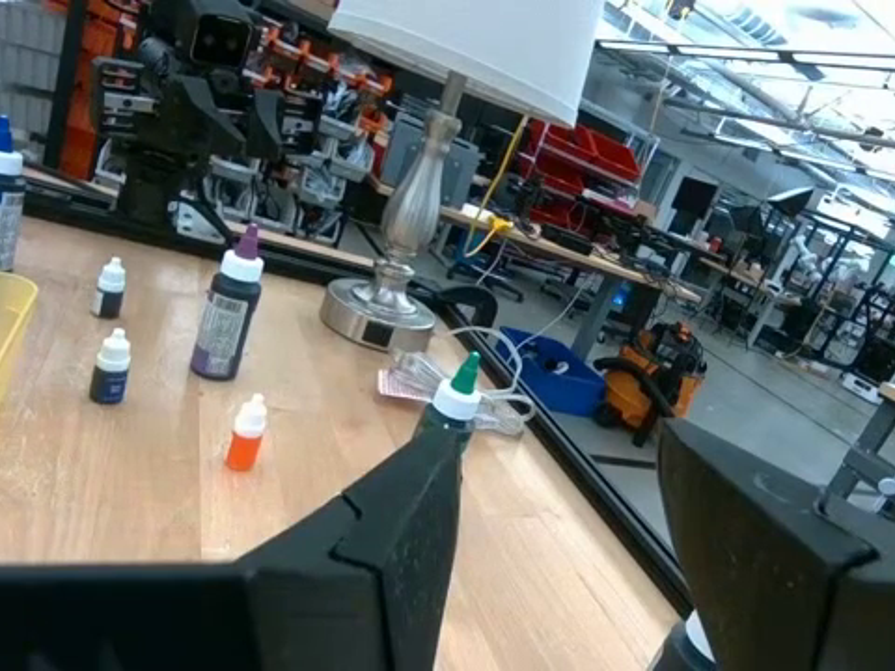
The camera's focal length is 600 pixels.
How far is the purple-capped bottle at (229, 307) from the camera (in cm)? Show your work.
Physical span ~ 11.8 cm
Edges: (210, 376), (254, 224)
Apparent span = sqrt((254 - 210)**2 + (376 - 224)**2) = 158 px
Depth = focal length * physical span / apparent span = 600 * 11.8 / 158 = 44.8 cm
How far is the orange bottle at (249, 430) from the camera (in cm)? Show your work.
Physical span ~ 4.9 cm
Edges: (239, 470), (258, 395)
Apparent span = sqrt((258 - 239)**2 + (470 - 395)**2) = 77 px
Depth = focal length * physical span / apparent span = 600 * 4.9 / 77 = 38.2 cm
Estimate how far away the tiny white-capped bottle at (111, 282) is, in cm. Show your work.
Physical span ~ 4.9 cm
Edges: (104, 318), (116, 258)
Apparent span = sqrt((116 - 104)**2 + (318 - 258)**2) = 61 px
Depth = focal length * physical span / apparent span = 600 * 4.9 / 61 = 48.2 cm
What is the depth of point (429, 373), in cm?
54.5
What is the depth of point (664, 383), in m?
2.959
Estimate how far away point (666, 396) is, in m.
2.965
